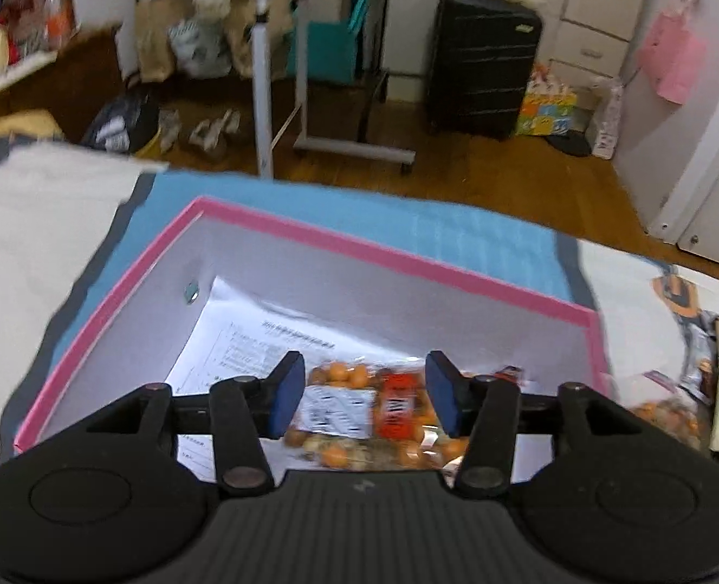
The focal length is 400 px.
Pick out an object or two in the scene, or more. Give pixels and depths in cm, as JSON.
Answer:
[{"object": "snack bag", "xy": [356, 413], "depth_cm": 26.9}, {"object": "printed sheet", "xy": [248, 343], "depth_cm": 30.4}, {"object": "pink box", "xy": [399, 261], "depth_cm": 24.8}, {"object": "bed", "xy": [20, 267], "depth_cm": 34.1}]

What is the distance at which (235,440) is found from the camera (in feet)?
0.25

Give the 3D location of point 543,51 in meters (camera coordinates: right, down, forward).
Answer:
(0.737, -0.945, 1.280)

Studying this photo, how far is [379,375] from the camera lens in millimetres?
297

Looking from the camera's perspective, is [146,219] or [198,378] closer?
[198,378]

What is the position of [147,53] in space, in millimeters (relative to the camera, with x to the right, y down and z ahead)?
(-819, -895, 1190)

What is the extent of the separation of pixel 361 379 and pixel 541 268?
0.771ft

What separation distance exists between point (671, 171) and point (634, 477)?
1.45 meters

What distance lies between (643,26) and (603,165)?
0.65 metres

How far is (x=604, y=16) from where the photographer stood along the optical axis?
1.09 metres

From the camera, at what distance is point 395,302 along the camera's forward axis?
0.28 m

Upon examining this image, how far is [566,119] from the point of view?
4.662 feet

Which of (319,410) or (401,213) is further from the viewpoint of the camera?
(401,213)

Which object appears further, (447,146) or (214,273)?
(447,146)

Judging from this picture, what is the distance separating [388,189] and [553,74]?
0.94 meters

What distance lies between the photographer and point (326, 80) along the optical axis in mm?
1218

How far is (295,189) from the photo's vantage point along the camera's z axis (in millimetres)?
441

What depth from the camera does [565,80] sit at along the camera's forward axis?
4.436ft
